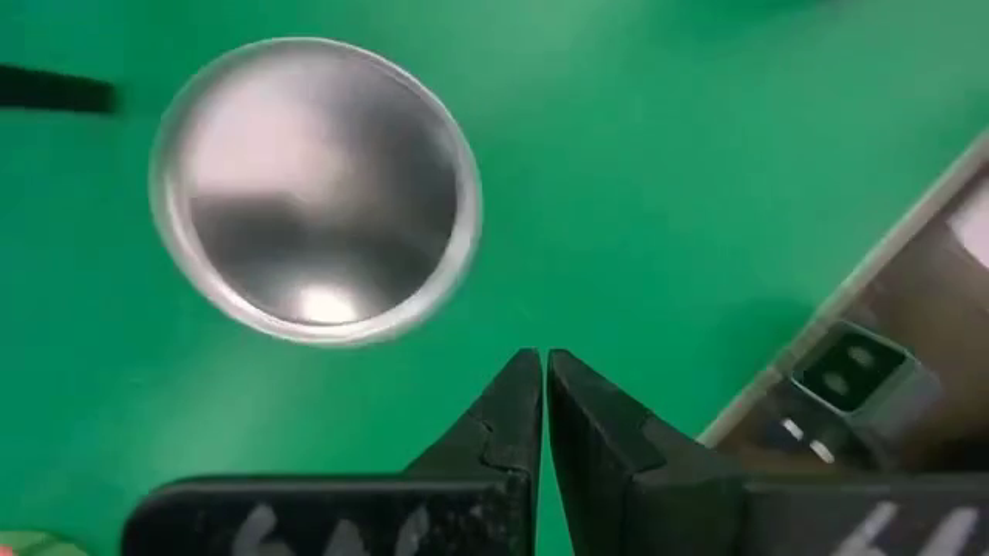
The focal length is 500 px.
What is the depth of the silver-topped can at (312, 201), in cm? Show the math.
Actual span ~ 7.0 cm
Opposite edges: (268, 335), (363, 50)
Span in pixels = sqrt((363 - 268)**2 + (335 - 50)**2) = 300 px
Distance from the camera = focal length * actual span / span in pixels = 500 * 7.0 / 300 = 11.7 cm
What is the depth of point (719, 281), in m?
0.260
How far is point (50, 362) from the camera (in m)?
0.204
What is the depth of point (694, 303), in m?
0.261
